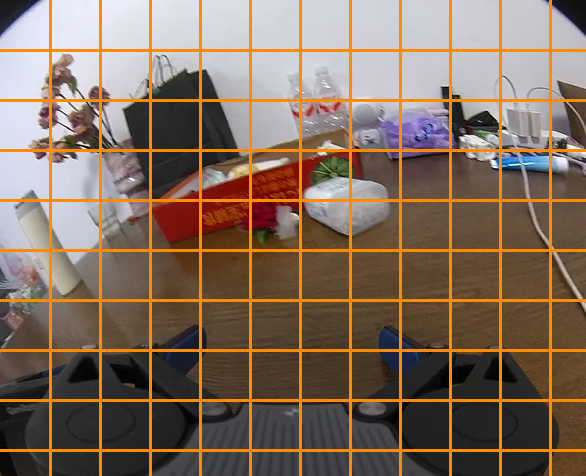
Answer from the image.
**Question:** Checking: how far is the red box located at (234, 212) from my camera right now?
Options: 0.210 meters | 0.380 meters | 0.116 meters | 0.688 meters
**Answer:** 0.380 meters

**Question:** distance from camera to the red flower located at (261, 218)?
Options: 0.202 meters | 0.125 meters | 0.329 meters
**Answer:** 0.329 meters

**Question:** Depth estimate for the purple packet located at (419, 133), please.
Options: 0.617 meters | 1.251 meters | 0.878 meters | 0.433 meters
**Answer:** 0.433 meters

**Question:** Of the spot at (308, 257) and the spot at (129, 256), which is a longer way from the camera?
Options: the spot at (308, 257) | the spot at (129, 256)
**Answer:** the spot at (129, 256)

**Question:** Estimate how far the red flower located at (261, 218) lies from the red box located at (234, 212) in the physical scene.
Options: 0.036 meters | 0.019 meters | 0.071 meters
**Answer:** 0.071 meters

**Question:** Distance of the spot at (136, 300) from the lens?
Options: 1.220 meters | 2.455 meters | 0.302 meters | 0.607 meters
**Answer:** 0.302 meters

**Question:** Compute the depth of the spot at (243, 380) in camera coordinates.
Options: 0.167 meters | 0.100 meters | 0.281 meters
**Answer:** 0.167 meters

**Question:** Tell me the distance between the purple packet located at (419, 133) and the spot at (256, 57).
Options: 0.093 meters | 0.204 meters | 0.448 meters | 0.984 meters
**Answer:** 0.448 meters

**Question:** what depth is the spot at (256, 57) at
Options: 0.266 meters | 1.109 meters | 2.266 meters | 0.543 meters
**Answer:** 0.543 meters

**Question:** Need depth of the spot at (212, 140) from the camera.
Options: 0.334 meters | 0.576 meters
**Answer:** 0.576 meters

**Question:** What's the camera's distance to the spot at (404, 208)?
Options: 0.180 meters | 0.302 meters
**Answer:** 0.302 meters

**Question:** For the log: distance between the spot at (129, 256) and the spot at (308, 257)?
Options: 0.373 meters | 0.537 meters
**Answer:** 0.373 meters

